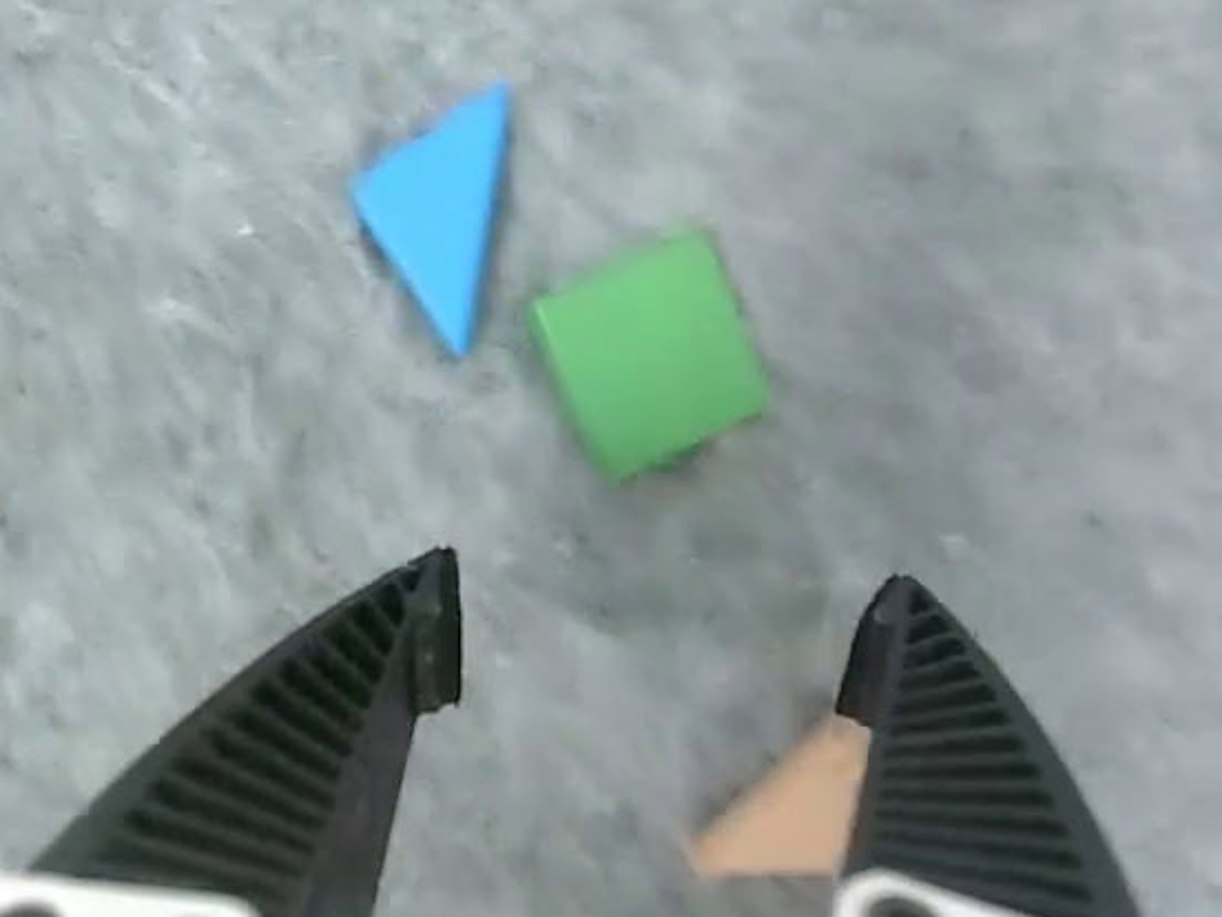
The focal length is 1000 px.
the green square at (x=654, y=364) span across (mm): 36
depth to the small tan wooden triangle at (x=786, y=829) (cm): 19.1
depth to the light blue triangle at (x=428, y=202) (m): 0.172
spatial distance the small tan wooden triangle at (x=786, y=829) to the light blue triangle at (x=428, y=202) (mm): 135
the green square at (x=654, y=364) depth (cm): 18.0
